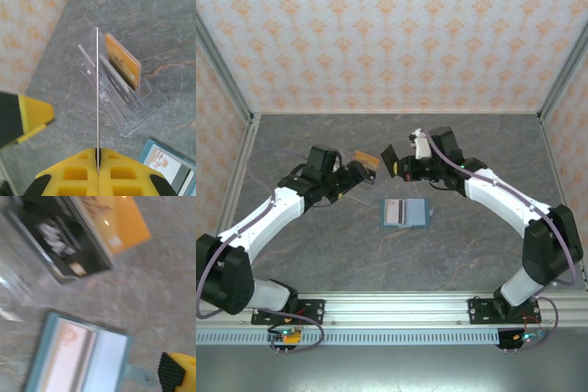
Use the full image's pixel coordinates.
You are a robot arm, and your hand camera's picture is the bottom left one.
### I want to know the distance between the gripper fingertips and the card holder located at [80, 364]. I need it in mm. Reply in plain English.
195 millimetres in a straight line.

